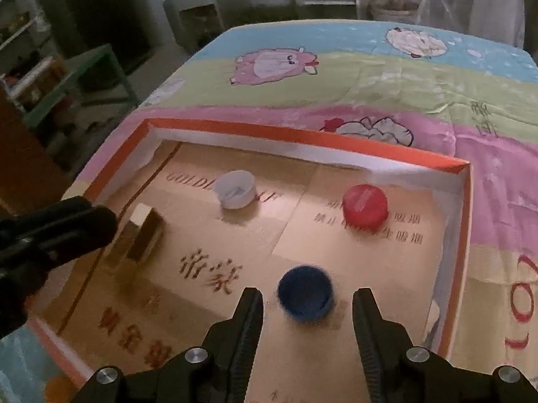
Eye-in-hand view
if the fingers only open to 2 cm, is the blue cap @ (305,288) too wide for them?
Yes.

With the gripper fingers opening to 1.2 cm, is the red bottle cap @ (364,202) too wide to fit between them?
Yes.

Measured from the red bottle cap @ (364,202), is the blue cap @ (305,288) up or down in the camera frame?
Down.

State which way the red bottle cap @ (364,202) must move sideways for it to be horizontally centred in the photo.
Left.

